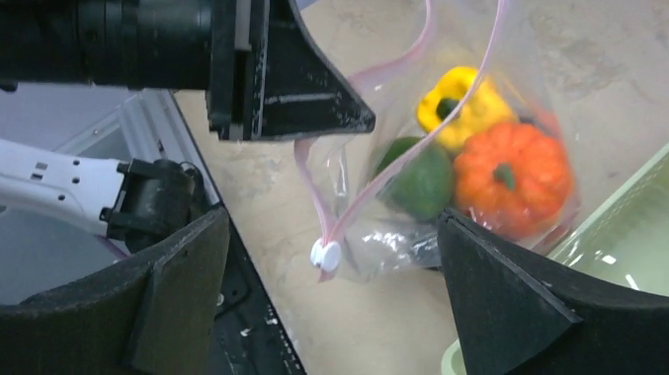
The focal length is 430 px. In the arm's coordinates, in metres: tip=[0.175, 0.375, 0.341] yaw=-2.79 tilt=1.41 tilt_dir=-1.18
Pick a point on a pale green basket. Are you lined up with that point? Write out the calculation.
Pale green basket: at (660, 242)
Spot straight below the gripper: (424, 351)
Error right in the image ≈ 0.228 m
Error up in the image ≈ 0.081 m
Image right, in the arm's axes = (cos(yaw), sin(yaw)) = (cos(-2.79), sin(-2.79)) = (-0.939, -0.344)
Image up, in the arm's axes = (-sin(yaw), cos(yaw)) = (0.344, -0.939)
Move = error right * image right + error up * image up = 0.228 * (-0.939, -0.344) + 0.081 * (0.344, -0.939) = (-0.186, -0.154) m
New position = tip + move = (0.175, 0.375) + (-0.186, -0.154) = (-0.011, 0.221) m
Distance to move = sqrt((-0.186)^2 + (-0.154)^2) = 0.241 m
Lined up (within 0.02 m)? 0.241 >= 0.02, so no
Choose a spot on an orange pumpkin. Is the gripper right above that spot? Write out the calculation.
Orange pumpkin: at (514, 180)
Spot straight below the gripper: (424, 351)
Error right in the image ≈ 0.087 m
Error up in the image ≈ 0.081 m
Image right, in the arm's axes = (cos(yaw), sin(yaw)) = (cos(-2.79), sin(-2.79)) = (-0.939, -0.344)
Image up, in the arm's axes = (-sin(yaw), cos(yaw)) = (0.344, -0.939)
Move = error right * image right + error up * image up = 0.087 * (-0.939, -0.344) + 0.081 * (0.344, -0.939) = (-0.054, -0.106) m
New position = tip + move = (0.175, 0.375) + (-0.054, -0.106) = (0.121, 0.269) m
Distance to move = sqrt((-0.054)^2 + (-0.106)^2) = 0.119 m
Lined up (within 0.02 m)? 0.119 >= 0.02, so no
